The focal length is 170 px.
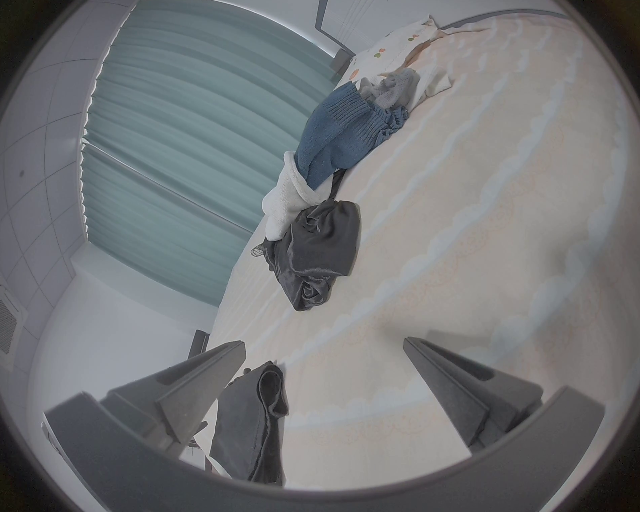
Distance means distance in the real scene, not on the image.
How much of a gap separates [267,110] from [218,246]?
57.19 inches

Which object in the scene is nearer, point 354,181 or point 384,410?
point 384,410

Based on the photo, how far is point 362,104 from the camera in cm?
21.6

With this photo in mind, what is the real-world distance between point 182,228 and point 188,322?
4.635 ft

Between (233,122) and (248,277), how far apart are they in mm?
1279

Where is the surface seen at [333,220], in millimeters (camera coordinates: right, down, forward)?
(19, -50, 241)

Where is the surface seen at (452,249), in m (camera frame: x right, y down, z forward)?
(0.092, -0.004, 0.103)

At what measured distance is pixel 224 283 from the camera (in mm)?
2173

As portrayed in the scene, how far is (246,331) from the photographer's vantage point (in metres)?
0.410

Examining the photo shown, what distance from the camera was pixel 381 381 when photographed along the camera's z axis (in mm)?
103

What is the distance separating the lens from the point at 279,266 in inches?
10.41

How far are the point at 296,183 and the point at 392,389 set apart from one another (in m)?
0.289

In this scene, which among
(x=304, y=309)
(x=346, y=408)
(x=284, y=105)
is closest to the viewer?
(x=346, y=408)

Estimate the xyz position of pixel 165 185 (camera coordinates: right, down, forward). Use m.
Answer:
(-1.499, -0.687, 1.263)

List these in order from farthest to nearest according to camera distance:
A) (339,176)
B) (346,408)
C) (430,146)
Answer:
(339,176) > (430,146) > (346,408)

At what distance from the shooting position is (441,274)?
0.104m

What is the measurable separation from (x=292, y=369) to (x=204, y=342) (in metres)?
2.647

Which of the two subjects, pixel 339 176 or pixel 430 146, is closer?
pixel 430 146

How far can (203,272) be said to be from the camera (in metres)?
1.982

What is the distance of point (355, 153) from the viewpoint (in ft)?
0.900

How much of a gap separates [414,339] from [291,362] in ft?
0.565

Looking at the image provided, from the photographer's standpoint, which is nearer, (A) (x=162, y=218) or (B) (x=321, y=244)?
(B) (x=321, y=244)

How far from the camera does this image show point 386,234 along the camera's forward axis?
0.546 ft
